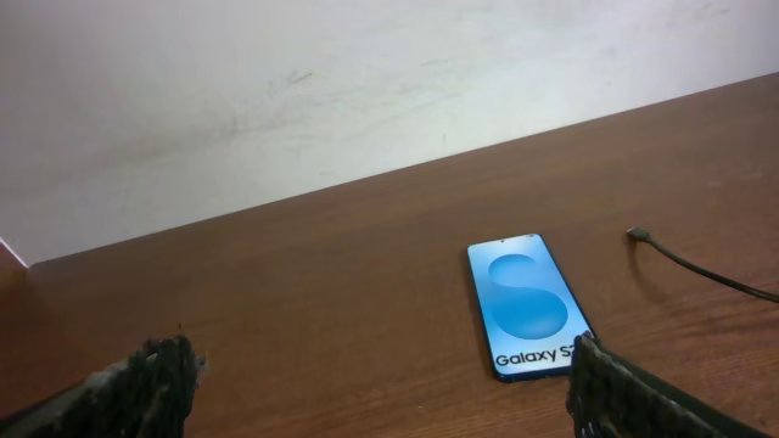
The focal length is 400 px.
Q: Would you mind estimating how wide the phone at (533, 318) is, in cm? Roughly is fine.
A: 7 centimetres
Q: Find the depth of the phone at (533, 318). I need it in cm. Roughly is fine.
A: 31 centimetres
